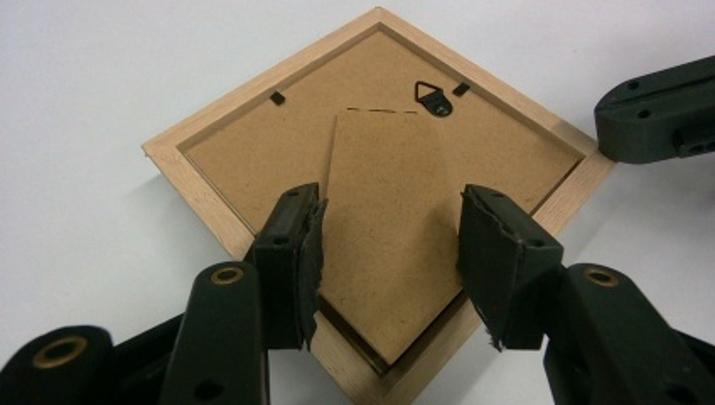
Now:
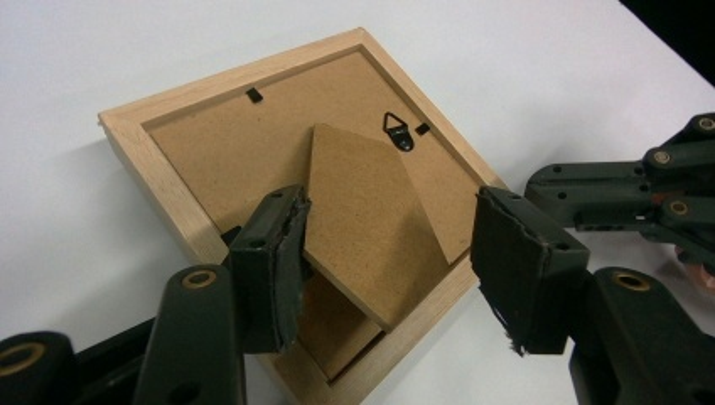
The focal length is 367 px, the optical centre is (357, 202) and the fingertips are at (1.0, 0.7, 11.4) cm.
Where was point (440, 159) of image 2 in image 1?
[487, 116]
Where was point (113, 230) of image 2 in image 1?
[176, 250]
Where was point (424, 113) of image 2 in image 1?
[459, 73]
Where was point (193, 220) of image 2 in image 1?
[227, 224]
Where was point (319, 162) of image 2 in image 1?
[342, 149]
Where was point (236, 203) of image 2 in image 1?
[268, 202]
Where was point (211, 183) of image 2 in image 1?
[243, 187]
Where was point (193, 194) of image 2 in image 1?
[225, 200]
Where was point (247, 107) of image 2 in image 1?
[271, 110]
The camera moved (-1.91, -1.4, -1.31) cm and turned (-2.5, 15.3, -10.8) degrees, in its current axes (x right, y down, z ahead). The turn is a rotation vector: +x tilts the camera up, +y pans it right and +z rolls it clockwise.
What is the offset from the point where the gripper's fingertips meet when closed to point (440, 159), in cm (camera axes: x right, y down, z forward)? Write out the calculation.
In image 1: (487, 116)
Lens distortion: small
Without the rotation = (487, 116) rotated by (2.5, -15.3, 10.8) degrees = (400, 120)
Shift in x = 400 - 440 = -40 px
Pixels from centre = 400 - 357 = 43 px
Depth = (focal length · move right - pixels from centre · move ahead) / shift = (367 · (-1.91) - 43 · (-1.31)) / (-40) = (-700.97 - (-56.33)) / (-40) = -644.64 / (-40) = 16.1 cm
Right of the camera = (x - centre x) · depth / focal length = (440 - 357) · 16.1 / 367 = 3.6 cm
Down from the camera = (y - centre y) · depth / focal length = (159 - 202) · 16.1 / 367 = -1.9 cm
From the fingertips = (right, down, depth) - fingertips = (3.6, -1.9, 16.1) - (1.0, 0.7, 11.4) = (2.6, -2.6, 4.7) cm
Between the fingers? no
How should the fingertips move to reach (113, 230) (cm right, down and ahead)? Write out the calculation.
In image 1: (176, 250)
Lens distortion: small
Without the rotation = (176, 250) rotated by (2.5, -15.3, 10.8) degrees = (27, 190)
Shift in x = 27 - 113 = -86 px
Pixels from centre = 27 - 357 = -330 px
Depth = (focal length · move right - pixels from centre · move ahead) / shift = (367 · (-1.91) - (-330) · (-1.31)) / (-86) = (-700.97 - 432.3) / (-86) = -1133.27 / (-86) = 13.2 cm
Right of the camera = (x - centre x) · depth / focal length = (113 - 357) · 13.2 / 367 = -8.8 cm
Down from the camera = (y - centre y) · depth / focal length = (230 - 202) · 13.2 / 367 = 1.0 cm
From the fingertips = (right, down, depth) - fingertips = (-8.8, 1.0, 13.2) - (1.0, 0.7, 11.4) = (-9.8, 0.3, 1.8) cm
Between the fingers? no
